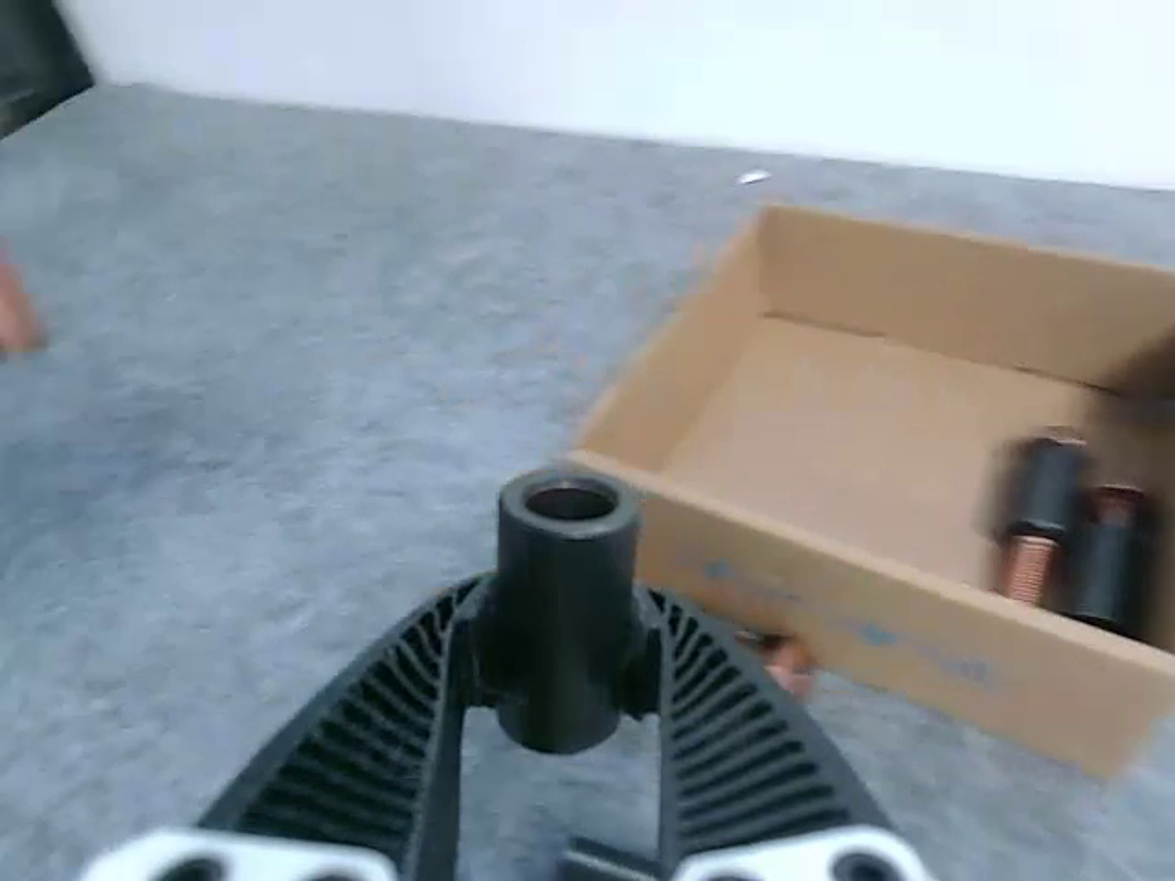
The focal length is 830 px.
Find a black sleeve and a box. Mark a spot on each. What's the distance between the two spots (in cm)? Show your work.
Black sleeve: pixel (555, 591), depth ≈ 10.6 cm
Box: pixel (863, 615), depth ≈ 20.9 cm
Gap in the image plane ≈ 7.5 cm
Depth gap = 20.9 - 10.6 = 10.3 cm
Total distance = √(gap in the image plane² + depth gap²) = √(7.5² + 10.3²) = 12.7 cm
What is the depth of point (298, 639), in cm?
26.2
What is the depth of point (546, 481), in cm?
11.7
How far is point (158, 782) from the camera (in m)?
0.233
